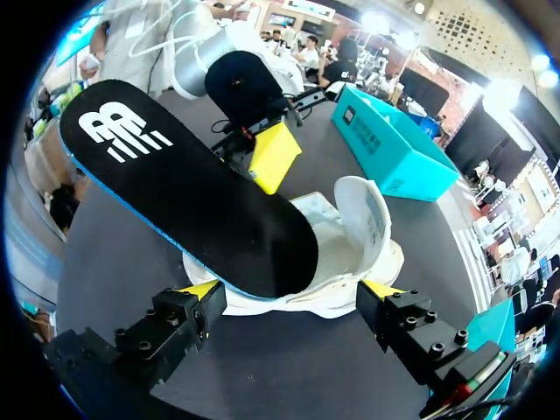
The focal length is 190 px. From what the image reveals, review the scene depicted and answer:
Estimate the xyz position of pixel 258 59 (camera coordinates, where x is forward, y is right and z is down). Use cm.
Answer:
(12.5, -3.2, -14.5)

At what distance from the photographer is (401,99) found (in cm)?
387.2

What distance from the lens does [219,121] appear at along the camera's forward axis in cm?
37.6

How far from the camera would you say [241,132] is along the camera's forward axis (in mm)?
166

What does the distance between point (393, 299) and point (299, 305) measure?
0.089 metres

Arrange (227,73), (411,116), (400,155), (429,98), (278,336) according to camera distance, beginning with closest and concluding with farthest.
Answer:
(227,73), (278,336), (400,155), (411,116), (429,98)

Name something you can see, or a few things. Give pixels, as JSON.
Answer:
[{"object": "shoe", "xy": [368, 229]}]

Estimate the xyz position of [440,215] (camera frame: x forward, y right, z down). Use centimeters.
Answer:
(45.9, 48.4, 0.2)

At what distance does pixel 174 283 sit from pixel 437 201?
2.435ft

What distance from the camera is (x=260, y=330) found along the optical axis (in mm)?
185

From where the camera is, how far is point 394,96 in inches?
150.20

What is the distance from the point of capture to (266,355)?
16.7 cm

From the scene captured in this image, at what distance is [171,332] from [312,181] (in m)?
0.338

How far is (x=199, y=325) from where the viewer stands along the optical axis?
0.068 metres

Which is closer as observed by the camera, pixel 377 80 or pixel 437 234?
pixel 437 234

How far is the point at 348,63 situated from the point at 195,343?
1.873m

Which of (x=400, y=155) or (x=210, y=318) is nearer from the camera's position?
(x=210, y=318)

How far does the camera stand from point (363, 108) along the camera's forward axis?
1.361 feet
